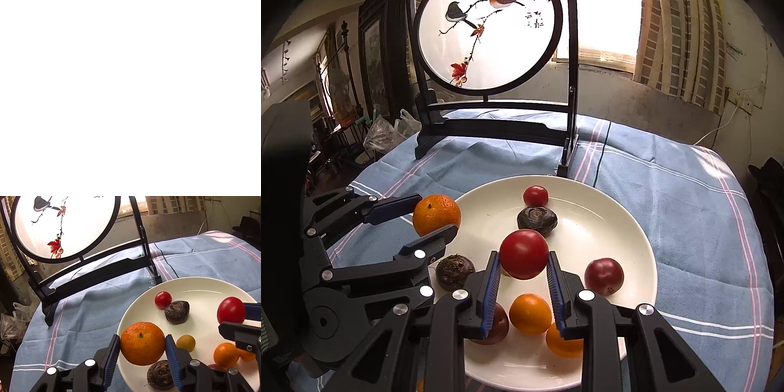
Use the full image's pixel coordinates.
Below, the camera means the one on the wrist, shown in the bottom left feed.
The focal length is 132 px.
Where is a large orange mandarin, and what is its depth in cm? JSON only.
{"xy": [143, 347], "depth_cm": 10.6}
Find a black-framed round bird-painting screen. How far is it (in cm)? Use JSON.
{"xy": [64, 212], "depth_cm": 21.3}
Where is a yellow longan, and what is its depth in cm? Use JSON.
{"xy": [185, 343], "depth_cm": 17.2}
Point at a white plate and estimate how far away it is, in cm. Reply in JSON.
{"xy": [197, 281], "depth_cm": 25.6}
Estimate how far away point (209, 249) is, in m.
0.412
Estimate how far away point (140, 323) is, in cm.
12.6
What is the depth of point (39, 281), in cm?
31.1
